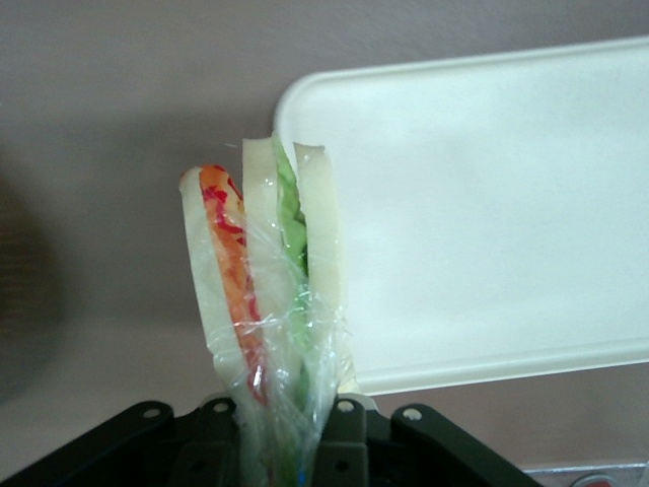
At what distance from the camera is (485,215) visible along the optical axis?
29.9 cm

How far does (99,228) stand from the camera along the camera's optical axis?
289 mm

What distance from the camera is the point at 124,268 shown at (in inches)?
11.93

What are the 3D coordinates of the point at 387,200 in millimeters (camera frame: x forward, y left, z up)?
(287, -44, 35)

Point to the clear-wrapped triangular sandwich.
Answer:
(264, 274)

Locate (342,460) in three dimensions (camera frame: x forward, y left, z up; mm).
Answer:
(87, -3, -47)

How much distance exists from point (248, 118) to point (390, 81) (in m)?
0.097

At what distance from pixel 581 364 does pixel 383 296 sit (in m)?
0.208

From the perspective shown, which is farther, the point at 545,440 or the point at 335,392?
the point at 545,440

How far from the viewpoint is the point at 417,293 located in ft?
1.054

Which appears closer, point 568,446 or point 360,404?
point 360,404

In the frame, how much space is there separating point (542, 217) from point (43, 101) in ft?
1.182

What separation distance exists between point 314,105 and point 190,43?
0.281 ft

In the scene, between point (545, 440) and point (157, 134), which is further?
point (545, 440)

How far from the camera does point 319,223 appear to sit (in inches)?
5.09

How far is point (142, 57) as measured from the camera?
0.245 m

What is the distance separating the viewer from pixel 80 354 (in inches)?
13.11

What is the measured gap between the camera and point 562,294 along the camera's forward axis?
33.2 cm
